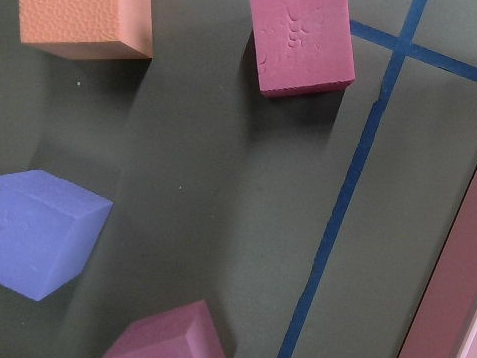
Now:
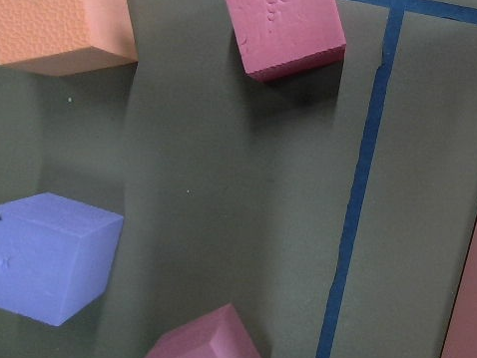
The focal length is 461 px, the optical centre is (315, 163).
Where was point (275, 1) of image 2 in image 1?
[298, 30]
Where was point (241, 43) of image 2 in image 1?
[261, 62]
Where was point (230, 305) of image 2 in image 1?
[203, 301]
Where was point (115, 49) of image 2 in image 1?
[136, 45]
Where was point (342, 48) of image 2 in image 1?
[350, 82]
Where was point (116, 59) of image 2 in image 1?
[133, 54]
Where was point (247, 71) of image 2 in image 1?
[262, 88]
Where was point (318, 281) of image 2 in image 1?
[290, 290]
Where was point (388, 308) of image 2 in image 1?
[350, 323]
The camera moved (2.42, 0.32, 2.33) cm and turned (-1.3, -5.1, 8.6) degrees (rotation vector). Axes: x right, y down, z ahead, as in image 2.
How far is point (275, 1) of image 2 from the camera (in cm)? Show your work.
Same point in image 1: (298, 30)
Lens distortion: small
Corrected for the turn = (298, 30) rotated by (1.3, 5.1, -8.6) degrees = (318, 20)
Parallax in x = 318 - 275 = 43 px
Pixels from centre = 318 - 315 = 3 px
Depth = (focal length · move right - pixels from centre · move ahead) / parallax = (461 · 2.42 - 3 · 2.33) / 43 = (1115.62 - 6.99) / 43 = 1108.63 / 43 = 25.8 cm
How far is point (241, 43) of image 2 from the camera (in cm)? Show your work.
Same point in image 1: (261, 62)
Lens distortion: small
Corrected for the turn = (261, 62) rotated by (1.3, 5.1, -8.6) degrees = (287, 58)
Parallax in x = 287 - 241 = 46 px
Pixels from centre = 287 - 315 = -28 px
Depth = (focal length · move right - pixels from centre · move ahead) / parallax = (461 · 2.42 - (-28) · 2.33) / 46 = (1115.62 - (-65.24)) / 46 = 1180.86 / 46 = 25.7 cm
